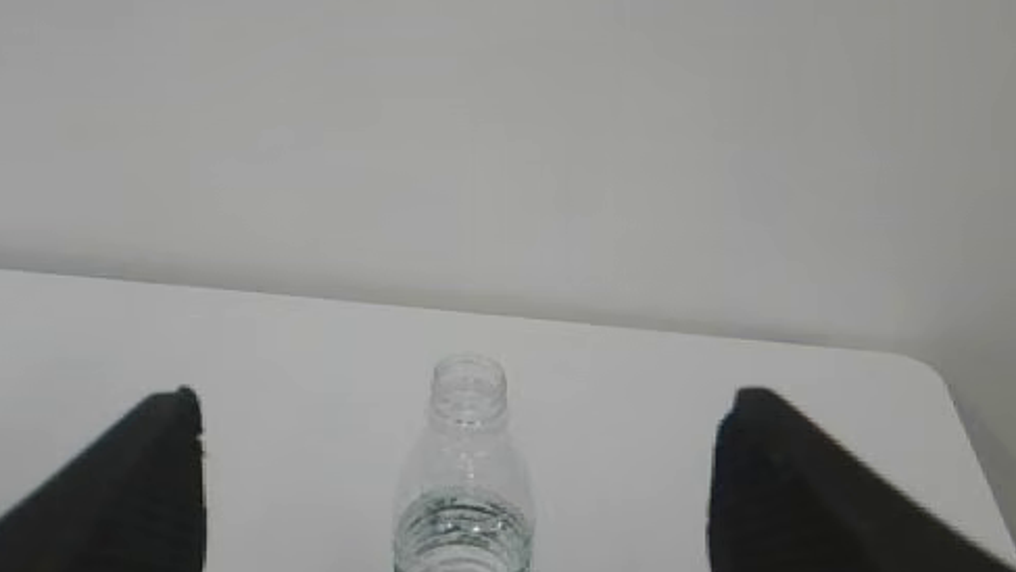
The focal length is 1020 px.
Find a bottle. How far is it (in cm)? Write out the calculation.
Pixel: (464, 554)
Edges: (391, 540), (533, 540)
Span in pixels = 533 − 391 = 142 px
True span ≈ 5.9 cm
Distance from the camera = focal length × true span / span in pixels = 1020 × 5.9 / 142 = 42.4 cm
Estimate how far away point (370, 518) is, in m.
0.569
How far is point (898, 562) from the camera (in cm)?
8.2
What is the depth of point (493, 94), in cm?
67.0
